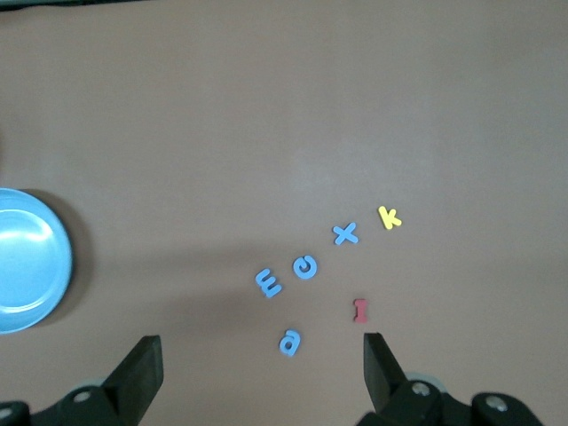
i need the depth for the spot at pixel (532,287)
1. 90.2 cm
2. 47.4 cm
2.
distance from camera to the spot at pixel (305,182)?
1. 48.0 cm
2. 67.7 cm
1.
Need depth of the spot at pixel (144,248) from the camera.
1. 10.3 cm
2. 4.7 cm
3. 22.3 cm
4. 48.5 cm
4.
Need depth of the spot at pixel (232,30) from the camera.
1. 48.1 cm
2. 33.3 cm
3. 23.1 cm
1.
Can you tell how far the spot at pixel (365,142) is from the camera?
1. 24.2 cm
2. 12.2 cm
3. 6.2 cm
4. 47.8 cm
4.
